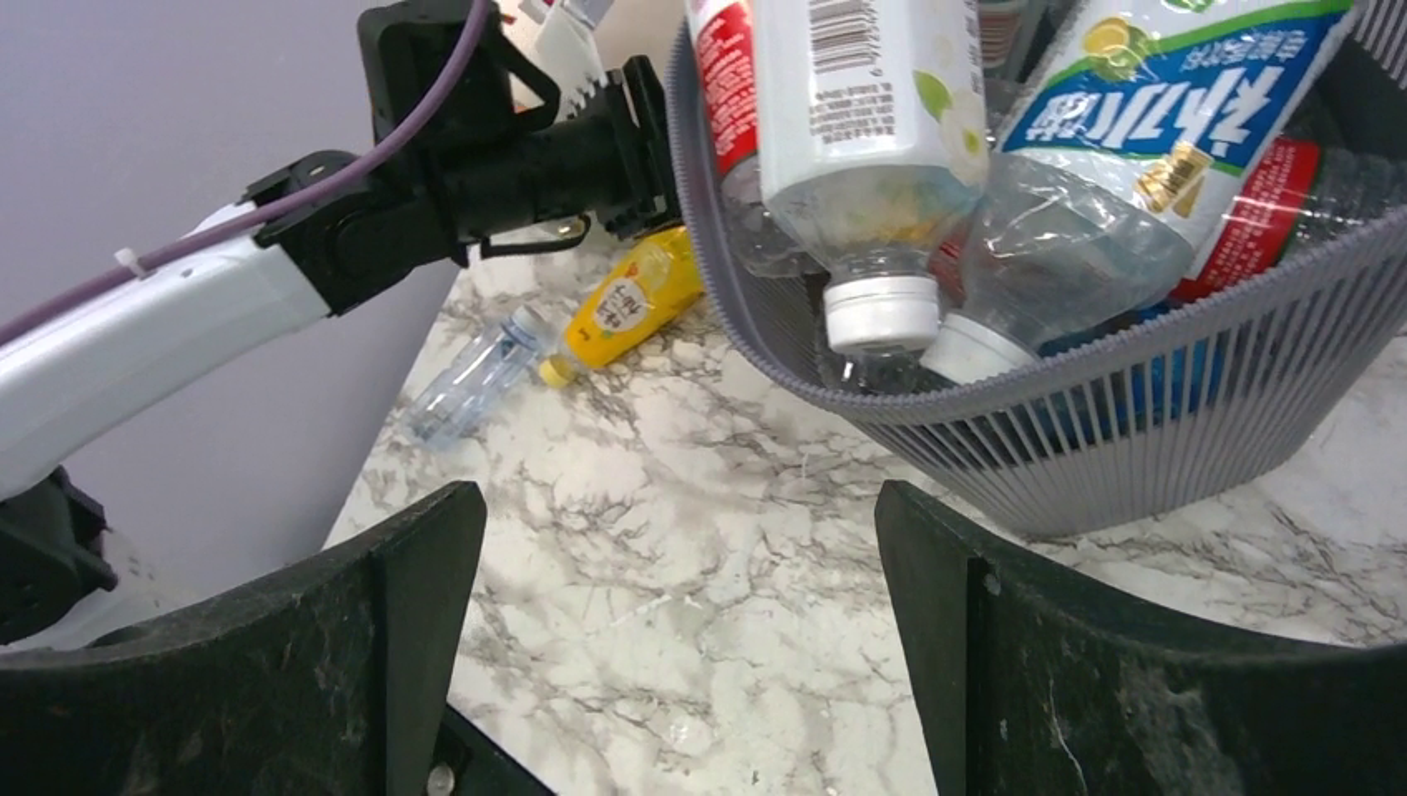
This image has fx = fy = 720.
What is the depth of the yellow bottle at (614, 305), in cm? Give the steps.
Physical span ≈ 6.1 cm
Edges: (598, 286), (642, 339)
Apparent span = √((642 − 598)² + (339 − 286)²) = 69 px
Distance from the camera = focal length × physical span ÷ apparent span = 720 × 6.1 ÷ 69 = 63.7 cm
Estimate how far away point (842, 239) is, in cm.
19.1
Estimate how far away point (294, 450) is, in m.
0.81
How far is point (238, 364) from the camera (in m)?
0.74
